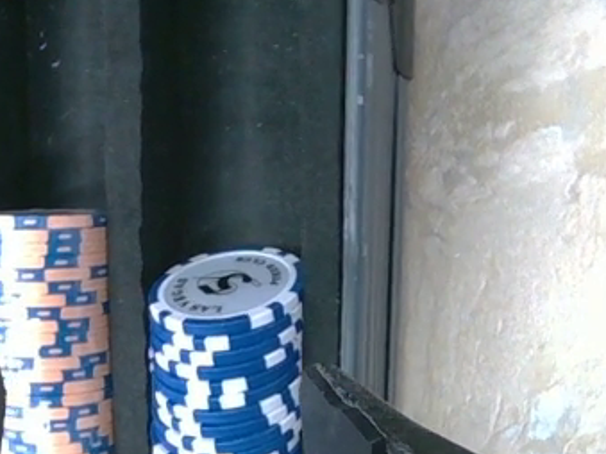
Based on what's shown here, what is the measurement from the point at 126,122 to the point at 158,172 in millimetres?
15

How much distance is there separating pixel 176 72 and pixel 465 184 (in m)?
0.084

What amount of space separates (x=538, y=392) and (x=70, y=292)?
12.9cm

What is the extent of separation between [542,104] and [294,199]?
6.8 cm

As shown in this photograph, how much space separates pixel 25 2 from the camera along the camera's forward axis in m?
0.223

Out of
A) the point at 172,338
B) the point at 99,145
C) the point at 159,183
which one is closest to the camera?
the point at 172,338

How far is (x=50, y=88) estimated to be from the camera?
224mm

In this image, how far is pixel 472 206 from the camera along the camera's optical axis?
225mm

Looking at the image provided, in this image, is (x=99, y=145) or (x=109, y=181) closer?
(x=109, y=181)

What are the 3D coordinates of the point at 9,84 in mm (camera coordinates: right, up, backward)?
(-85, 42, -219)

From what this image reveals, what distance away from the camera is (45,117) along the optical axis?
0.225 metres

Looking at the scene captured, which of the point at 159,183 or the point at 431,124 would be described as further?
the point at 431,124

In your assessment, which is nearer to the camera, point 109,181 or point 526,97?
point 109,181

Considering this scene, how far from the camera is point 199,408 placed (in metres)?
0.179

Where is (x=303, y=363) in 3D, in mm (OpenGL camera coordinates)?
(-1, -33, -187)

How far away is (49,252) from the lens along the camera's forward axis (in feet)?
0.619

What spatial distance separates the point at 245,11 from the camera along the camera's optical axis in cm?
20.8

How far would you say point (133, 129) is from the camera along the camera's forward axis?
0.195 m

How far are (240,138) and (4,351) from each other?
3.32 inches

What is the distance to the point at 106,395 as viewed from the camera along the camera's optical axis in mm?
199

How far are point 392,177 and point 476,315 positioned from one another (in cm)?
5.0

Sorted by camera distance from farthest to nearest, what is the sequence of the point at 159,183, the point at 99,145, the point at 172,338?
the point at 99,145, the point at 159,183, the point at 172,338

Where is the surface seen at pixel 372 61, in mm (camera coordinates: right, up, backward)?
(14, 36, -180)
